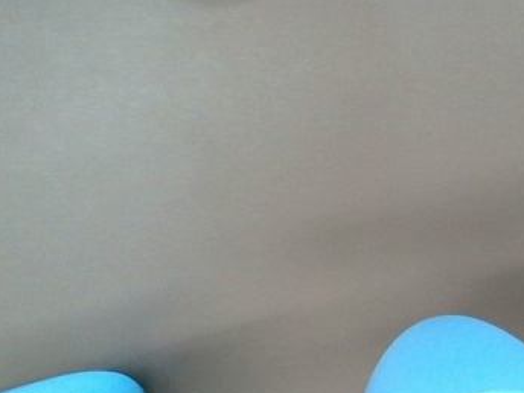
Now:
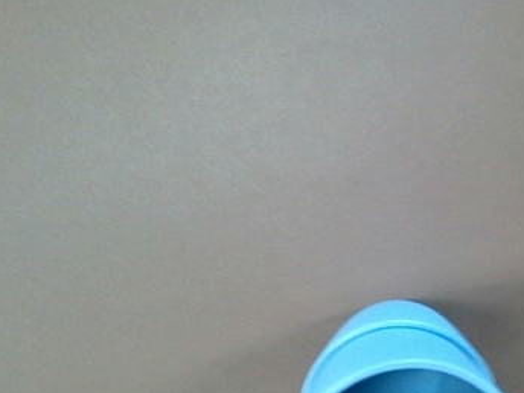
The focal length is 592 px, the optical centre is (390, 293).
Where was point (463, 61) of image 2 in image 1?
[129, 185]
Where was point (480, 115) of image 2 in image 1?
[151, 226]
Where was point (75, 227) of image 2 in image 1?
out of view
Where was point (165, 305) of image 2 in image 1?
out of view
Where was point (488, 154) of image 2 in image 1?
[162, 256]
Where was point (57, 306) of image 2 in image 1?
out of view
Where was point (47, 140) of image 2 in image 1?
out of view
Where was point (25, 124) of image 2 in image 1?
out of view
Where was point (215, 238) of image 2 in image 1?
out of view
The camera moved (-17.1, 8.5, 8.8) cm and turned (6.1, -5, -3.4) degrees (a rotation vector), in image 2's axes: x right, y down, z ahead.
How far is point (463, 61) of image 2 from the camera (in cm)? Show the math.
Same point in image 1: (129, 185)
Lens distortion: small
With the camera's turn undone = (129, 185) rotated by (-6.1, 5, 3.4) degrees = (196, 239)
Shift in x = 196 − 463 = -267 px
Pixels from centre = 196 − 390 = -194 px
Depth = (focal length × move right − pixels from centre × move ahead) ÷ shift = (592 × (-17.1) − (-194) × 8.8) ÷ (-267) = (-10123.2 − (-1707.2)) ÷ (-267) = -8416 ÷ (-267) = 31.5 cm
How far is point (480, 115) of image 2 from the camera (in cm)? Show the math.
Same point in image 1: (151, 226)
Lens distortion: small
With the camera's turn undone = (151, 226) rotated by (-6.1, 5, 3.4) degrees = (213, 278)
Shift in x = 213 − 480 = -267 px
Pixels from centre = 213 − 390 = -177 px
Depth = (focal length × move right − pixels from centre × move ahead) ÷ shift = (592 × (-17.1) − (-177) × 8.8) ÷ (-267) = (-10123.2 − (-1557.6)) ÷ (-267) = -8565.6 ÷ (-267) = 32.1 cm
